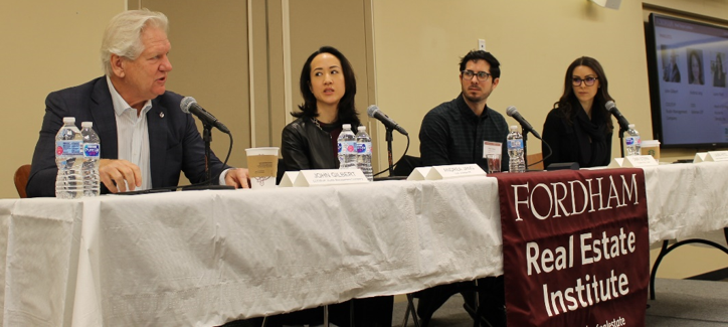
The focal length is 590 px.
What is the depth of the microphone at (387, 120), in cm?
192.0
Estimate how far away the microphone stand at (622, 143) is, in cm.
268.6
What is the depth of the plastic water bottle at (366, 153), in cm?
187.7
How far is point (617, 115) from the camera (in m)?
2.642
